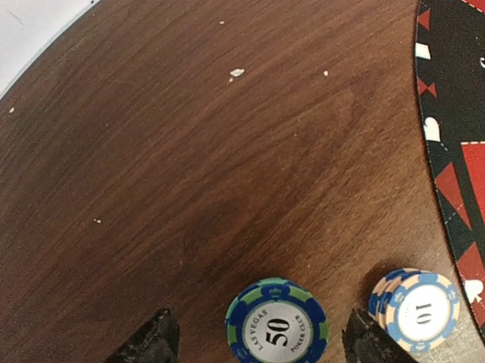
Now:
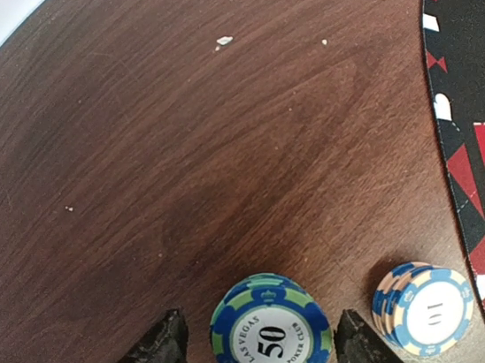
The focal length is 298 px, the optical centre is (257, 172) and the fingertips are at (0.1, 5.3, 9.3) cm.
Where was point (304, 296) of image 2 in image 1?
[305, 293]
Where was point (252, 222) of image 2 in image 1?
[262, 233]
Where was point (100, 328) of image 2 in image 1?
[123, 328]
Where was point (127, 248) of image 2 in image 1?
[151, 256]
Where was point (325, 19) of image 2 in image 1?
[326, 52]
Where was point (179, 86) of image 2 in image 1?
[197, 113]
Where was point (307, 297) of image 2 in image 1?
[308, 293]
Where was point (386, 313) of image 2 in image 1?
[379, 312]
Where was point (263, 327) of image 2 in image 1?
[270, 319]
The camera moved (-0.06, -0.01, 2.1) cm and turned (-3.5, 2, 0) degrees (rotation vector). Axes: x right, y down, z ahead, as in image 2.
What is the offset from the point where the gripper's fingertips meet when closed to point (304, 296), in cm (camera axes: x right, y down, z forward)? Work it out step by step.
Same point in image 1: (305, 293)
Lens distortion: small
With the camera's turn undone = (305, 293) rotated by (3.5, -2, 0) degrees = (293, 272)
Parallax in y = 272 - 296 = -24 px
Pixels from centre = 272 - 172 = 100 px
Depth = (focal length * move down - pixels from centre * move ahead) / parallax = (298 * (-0.01) - 100 * 2.1) / (-24) = (-2.98 - 210) / (-24) = -212.98 / (-24) = 8.9 cm
Right of the camera ~ 1.5 cm
Down from the camera ~ 4.0 cm
From the fingertips = (right, down, depth) - fingertips = (1.5, 4.0, 8.9) - (0.1, 5.3, 9.3) = (1.4, -1.3, -0.4) cm
Between the fingers? maybe
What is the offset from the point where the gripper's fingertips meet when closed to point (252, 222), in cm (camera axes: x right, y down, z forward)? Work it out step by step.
Same point in image 1: (262, 233)
Lens distortion: small
With the camera's turn undone = (262, 233) rotated by (3.5, -2, 0) degrees = (252, 214)
Parallax in y = 214 - 222 = -8 px, too small to triangulate
Depth ~ 13.3 cm
Right of the camera = (x - centre x) * depth / focal length = (252 - 257) * 13.3 / 298 = -0.2 cm
Down from the camera = (y - centre y) * depth / focal length = (222 - 172) * 13.3 / 298 = 2.2 cm
From the fingertips = (right, down, depth) - fingertips = (-0.2, 2.2, 13.3) - (0.1, 5.3, 9.3) = (-0.3, -3.1, 4.0) cm
Between the fingers? no
